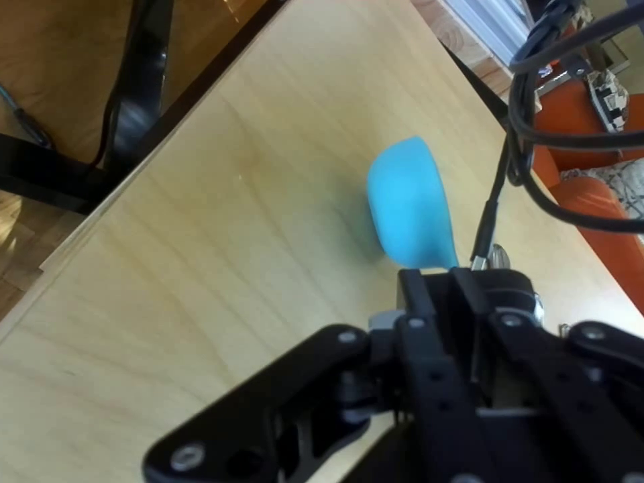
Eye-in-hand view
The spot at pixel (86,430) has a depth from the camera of 14.2 cm.
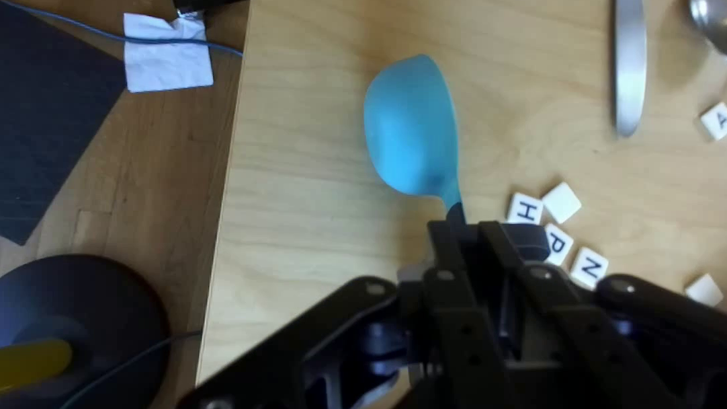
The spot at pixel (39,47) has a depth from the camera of 99.5 cm.
